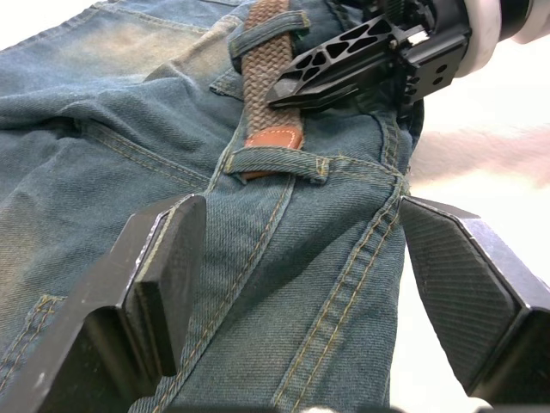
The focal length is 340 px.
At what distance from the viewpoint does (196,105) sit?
9.64 inches

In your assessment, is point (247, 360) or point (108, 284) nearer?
point (108, 284)

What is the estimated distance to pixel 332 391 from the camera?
0.130 meters

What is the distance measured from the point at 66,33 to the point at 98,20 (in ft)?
0.117

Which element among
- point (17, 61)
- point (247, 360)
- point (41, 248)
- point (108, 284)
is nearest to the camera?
point (108, 284)

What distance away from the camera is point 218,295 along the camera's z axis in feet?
0.488

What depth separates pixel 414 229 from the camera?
0.094 meters

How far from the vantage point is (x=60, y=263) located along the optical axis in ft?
0.558

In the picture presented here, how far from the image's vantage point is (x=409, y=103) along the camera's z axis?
7.66 inches

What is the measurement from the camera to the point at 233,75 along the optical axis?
0.271 metres

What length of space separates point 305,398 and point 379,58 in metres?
0.165

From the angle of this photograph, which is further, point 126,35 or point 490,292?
point 126,35

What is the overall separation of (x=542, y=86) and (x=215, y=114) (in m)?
0.255

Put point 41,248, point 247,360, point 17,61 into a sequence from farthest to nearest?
point 17,61
point 41,248
point 247,360

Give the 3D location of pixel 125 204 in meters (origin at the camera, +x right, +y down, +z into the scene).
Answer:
(-0.084, -0.001, 0.191)

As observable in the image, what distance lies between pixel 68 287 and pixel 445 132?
245 mm

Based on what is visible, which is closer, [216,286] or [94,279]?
[94,279]

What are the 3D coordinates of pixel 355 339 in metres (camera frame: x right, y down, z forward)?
(0.034, 0.055, 0.140)

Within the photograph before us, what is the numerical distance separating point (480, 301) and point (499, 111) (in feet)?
0.775

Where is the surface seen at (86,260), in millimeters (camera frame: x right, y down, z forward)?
(-95, 27, 170)

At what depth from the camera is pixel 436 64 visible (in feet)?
0.554

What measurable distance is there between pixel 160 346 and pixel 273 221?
9.4 cm

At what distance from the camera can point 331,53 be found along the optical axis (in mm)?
186
